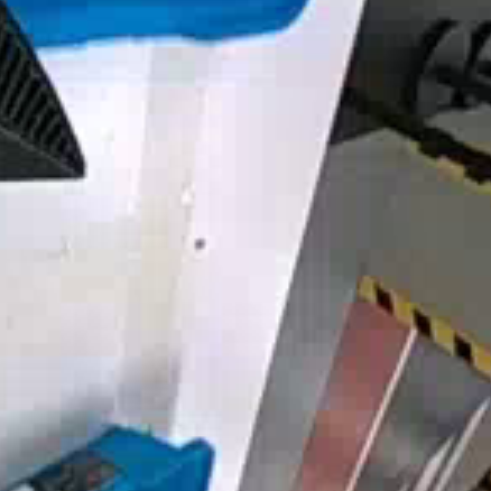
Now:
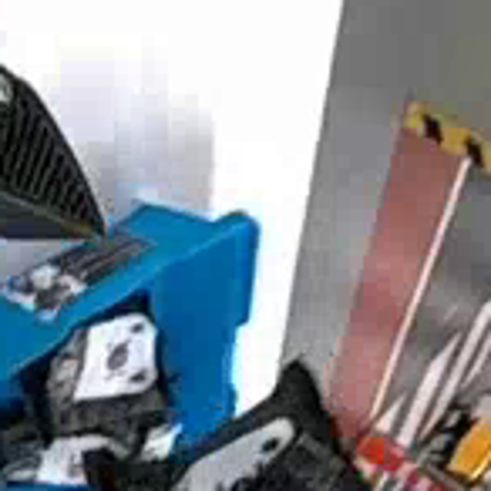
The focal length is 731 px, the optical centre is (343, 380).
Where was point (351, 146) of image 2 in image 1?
[308, 312]
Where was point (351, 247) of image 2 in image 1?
[303, 403]
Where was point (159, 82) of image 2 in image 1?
[138, 333]
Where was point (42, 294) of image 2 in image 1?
out of view
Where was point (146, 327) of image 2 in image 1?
out of view
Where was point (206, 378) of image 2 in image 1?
out of view
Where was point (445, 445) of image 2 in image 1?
out of view
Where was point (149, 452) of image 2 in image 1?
out of view
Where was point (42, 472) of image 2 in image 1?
out of view
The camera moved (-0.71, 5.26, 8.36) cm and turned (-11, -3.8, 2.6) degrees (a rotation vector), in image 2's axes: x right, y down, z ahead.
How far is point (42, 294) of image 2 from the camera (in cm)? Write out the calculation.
Match in image 1: out of view, so can't triangulate
Depth by eye ≈ 41.3 cm
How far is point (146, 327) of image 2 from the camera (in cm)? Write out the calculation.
Match in image 1: out of view, so can't triangulate
Depth by eye ≈ 51.4 cm
